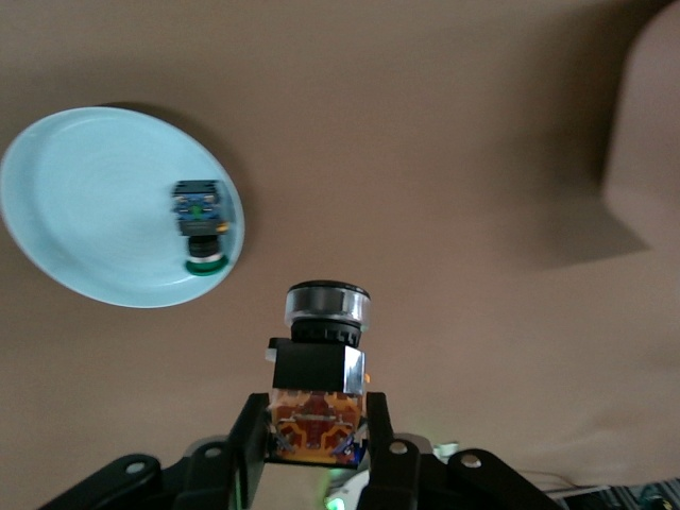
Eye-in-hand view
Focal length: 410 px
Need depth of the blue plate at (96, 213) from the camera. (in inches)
13.8 inches
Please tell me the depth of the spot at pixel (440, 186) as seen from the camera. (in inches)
15.1 inches
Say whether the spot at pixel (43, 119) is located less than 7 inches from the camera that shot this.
no
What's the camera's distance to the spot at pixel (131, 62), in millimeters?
296 millimeters
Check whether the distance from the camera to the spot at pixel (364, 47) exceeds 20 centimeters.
yes
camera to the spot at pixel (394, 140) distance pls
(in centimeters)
35.3 centimeters
